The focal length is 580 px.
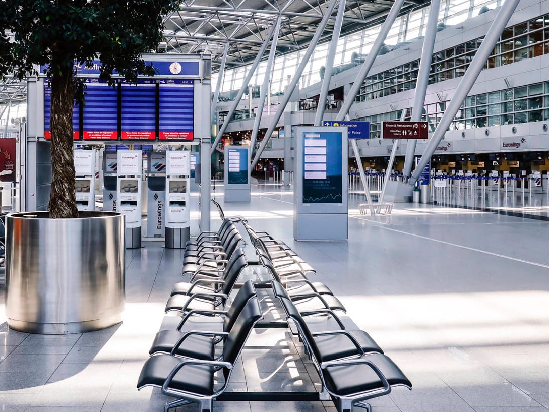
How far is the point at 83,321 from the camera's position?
18.0ft

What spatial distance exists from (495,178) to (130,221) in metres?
27.7

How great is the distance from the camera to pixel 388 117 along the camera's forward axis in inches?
1786

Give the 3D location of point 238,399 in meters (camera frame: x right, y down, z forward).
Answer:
(-0.23, 1.19, 3.61)

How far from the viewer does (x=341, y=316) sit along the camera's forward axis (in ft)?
15.4

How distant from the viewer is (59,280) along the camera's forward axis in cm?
539

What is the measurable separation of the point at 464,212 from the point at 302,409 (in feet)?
61.2

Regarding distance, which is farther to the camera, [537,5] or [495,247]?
[537,5]

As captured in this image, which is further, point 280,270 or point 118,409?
point 280,270

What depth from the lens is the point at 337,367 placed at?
3689 mm

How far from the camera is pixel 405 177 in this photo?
27.4 meters

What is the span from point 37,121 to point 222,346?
8382mm

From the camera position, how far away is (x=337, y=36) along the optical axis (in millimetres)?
31625

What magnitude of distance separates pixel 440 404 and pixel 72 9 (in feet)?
14.1

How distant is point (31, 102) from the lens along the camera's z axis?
11089mm

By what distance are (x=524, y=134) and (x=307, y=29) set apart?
70.9ft

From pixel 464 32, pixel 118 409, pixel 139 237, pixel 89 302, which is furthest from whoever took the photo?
pixel 464 32

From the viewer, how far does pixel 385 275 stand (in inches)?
351

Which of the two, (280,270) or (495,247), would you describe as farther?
(495,247)

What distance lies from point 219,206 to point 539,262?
6563mm

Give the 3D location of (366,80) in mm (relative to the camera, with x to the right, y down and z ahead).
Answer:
(7353, -10136, 47857)

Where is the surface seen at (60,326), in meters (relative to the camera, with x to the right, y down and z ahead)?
(-2.03, 1.14, 5.42)

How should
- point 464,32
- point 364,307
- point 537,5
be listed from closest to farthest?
1. point 364,307
2. point 537,5
3. point 464,32
